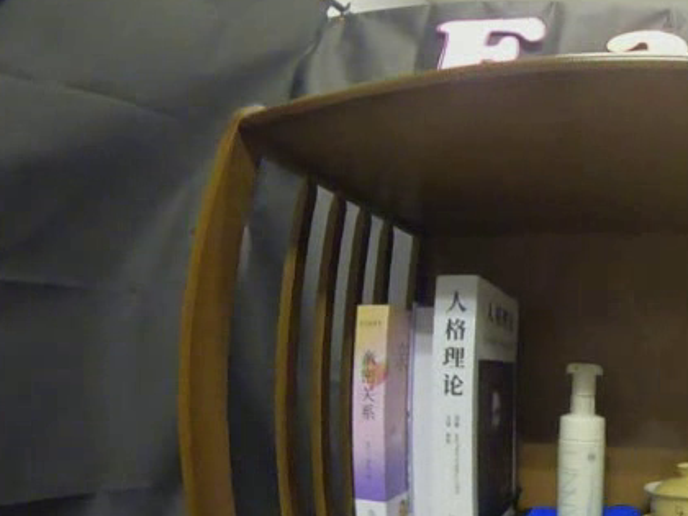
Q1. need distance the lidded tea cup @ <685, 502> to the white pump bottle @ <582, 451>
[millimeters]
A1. Roughly 109 millimeters.

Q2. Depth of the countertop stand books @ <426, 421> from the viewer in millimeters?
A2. Roughly 410 millimeters.

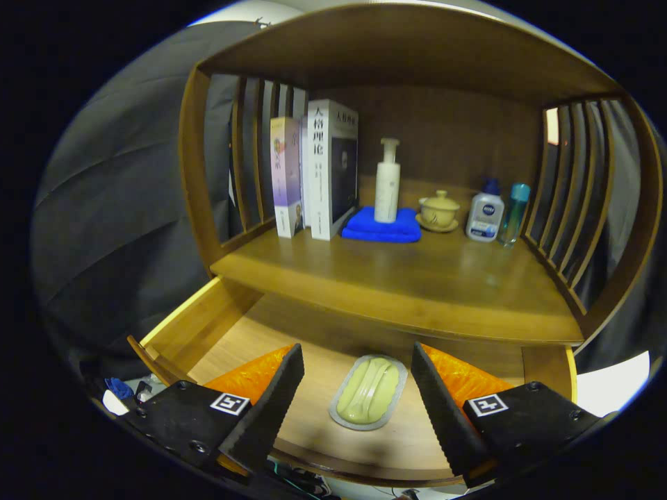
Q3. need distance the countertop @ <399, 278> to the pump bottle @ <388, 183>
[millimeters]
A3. Roughly 207 millimeters.

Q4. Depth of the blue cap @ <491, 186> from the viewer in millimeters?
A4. Roughly 314 millimeters.

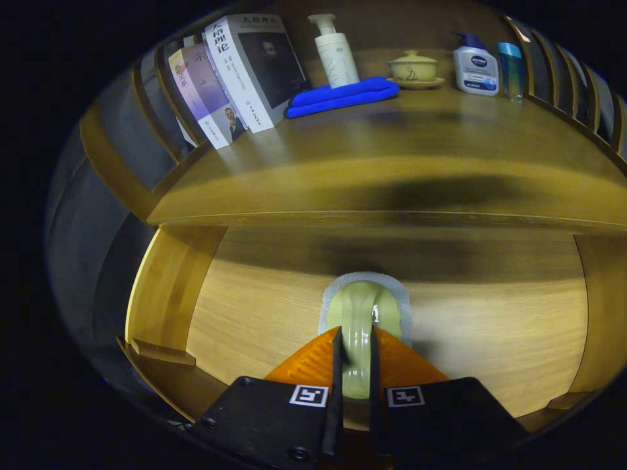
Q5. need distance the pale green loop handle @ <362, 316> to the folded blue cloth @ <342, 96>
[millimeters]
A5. Roughly 251 millimeters.

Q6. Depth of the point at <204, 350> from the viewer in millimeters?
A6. Roughly 209 millimeters.

